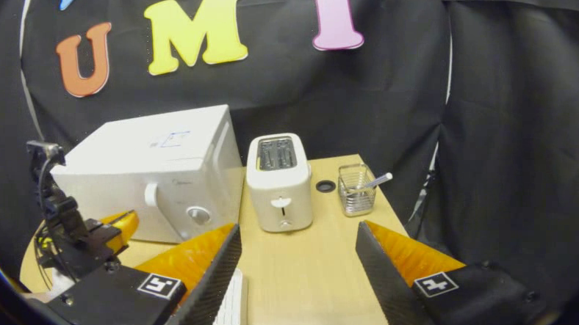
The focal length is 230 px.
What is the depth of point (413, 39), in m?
0.687
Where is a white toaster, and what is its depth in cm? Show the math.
Pixel: (275, 164)
Endpoints: (248, 186), (310, 179)
Size in pixels = sqrt((310 - 248)^2 + (186 - 179)^2) = 62 px
Actual size ≈ 11.8 cm
Distance = focal length * actual size / size in pixels = 230 * 11.8 / 62 = 43.8 cm
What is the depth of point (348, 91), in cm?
77.0
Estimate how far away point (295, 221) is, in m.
0.463
